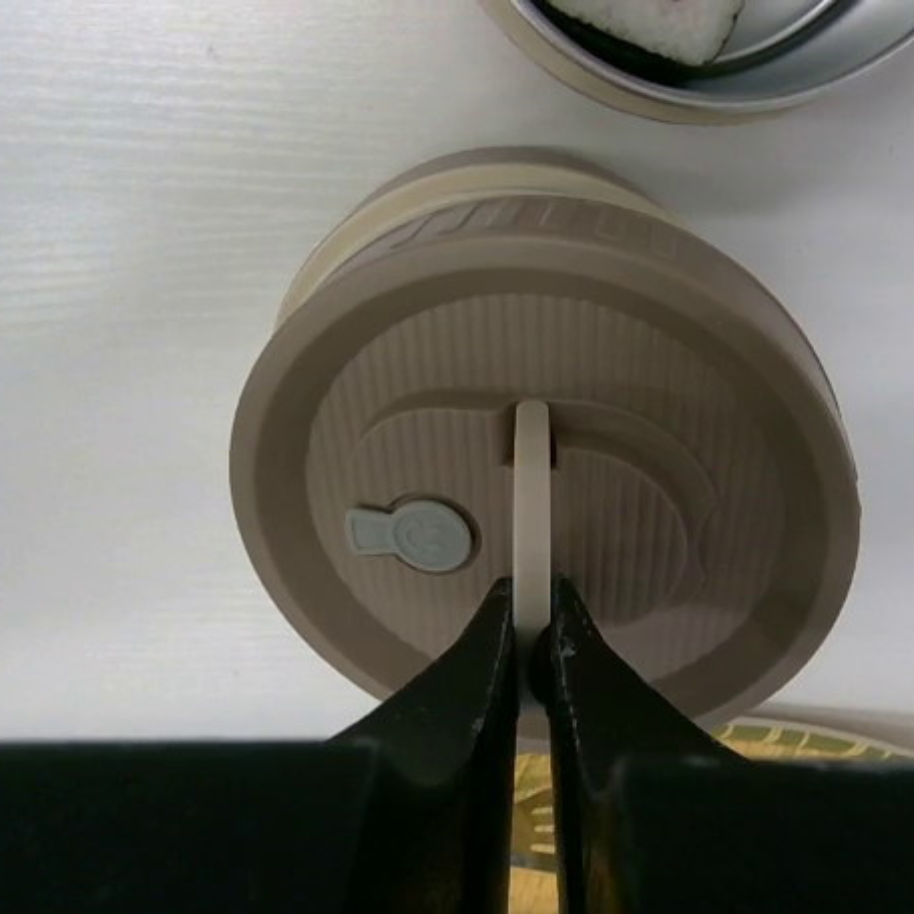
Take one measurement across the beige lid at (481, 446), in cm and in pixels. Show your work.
Real size ≈ 10.6 cm
Edges: (236, 427), (854, 477)
Size in pixels = √((854 - 236)² + (477 - 427)²) = 620 px
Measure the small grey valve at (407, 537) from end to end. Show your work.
Real size ≈ 2.4 cm
Edges: (348, 537), (471, 537)
Size in pixels = 471 - 348 = 123 px
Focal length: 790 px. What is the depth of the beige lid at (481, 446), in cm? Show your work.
Depth = focal length · real size / size in pixels = 790 · 10.6 / 620 = 13.5 cm
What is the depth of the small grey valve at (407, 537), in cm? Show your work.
Depth = focal length · real size / size in pixels = 790 · 2.4 / 123 = 15.4 cm
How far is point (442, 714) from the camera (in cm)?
8.7
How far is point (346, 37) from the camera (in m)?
0.18
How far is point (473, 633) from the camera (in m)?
0.12
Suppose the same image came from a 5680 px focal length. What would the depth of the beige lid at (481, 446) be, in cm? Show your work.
Depth = focal length · real size / size in pixels = 5680 · 10.6 / 620 = 97.1 cm
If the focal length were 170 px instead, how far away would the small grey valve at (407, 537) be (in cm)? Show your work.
Depth = focal length · real size / size in pixels = 170 · 2.4 / 123 = 3.3 cm
